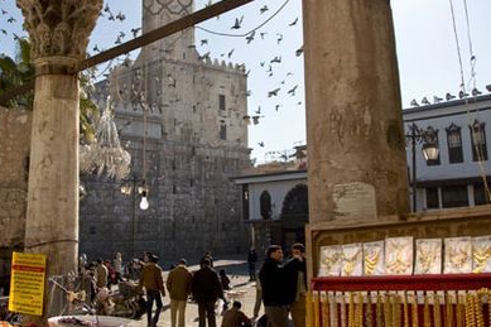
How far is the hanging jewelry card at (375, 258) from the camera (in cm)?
247.5
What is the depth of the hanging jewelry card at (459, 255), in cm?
222.9
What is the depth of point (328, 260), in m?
2.645
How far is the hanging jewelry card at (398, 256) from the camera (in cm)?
239.5
